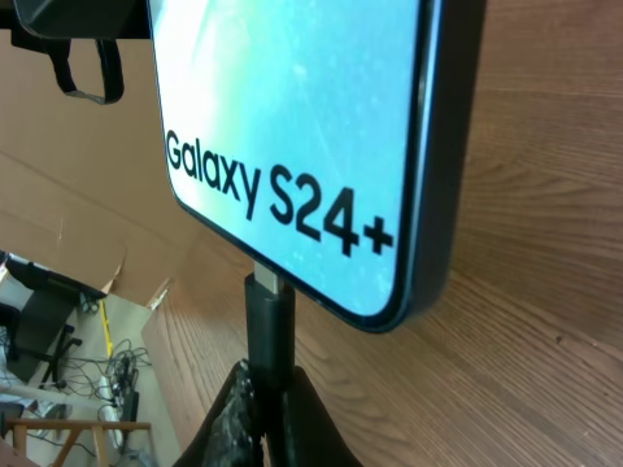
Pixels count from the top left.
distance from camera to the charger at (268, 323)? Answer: 8.3 cm
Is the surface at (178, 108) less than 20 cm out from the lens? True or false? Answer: true
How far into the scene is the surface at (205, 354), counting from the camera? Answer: 65.9 cm
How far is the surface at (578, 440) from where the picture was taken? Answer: 31.5 cm
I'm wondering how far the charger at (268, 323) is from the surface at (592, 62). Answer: 49.8 cm
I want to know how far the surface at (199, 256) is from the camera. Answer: 81.1 cm
